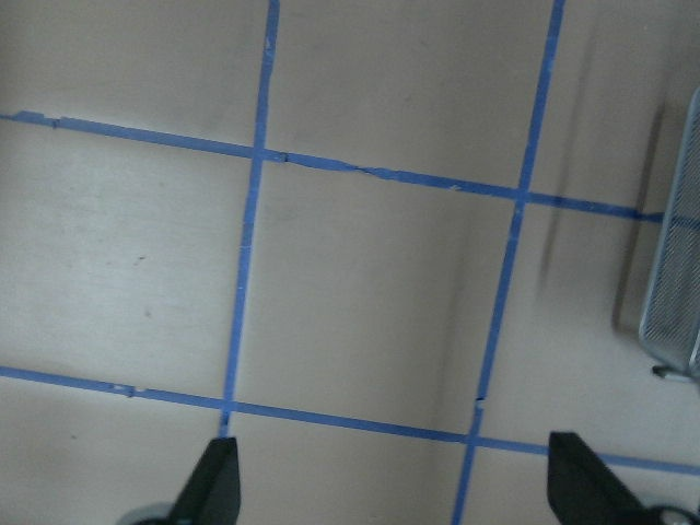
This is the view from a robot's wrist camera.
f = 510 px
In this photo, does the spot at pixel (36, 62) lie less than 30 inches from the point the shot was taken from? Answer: yes
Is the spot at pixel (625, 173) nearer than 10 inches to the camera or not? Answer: no
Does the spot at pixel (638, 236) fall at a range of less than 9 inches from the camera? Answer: no
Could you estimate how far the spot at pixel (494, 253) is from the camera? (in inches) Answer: 18.1 inches
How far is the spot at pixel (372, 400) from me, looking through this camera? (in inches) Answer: 19.1 inches
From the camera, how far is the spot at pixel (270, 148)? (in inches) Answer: 17.6 inches
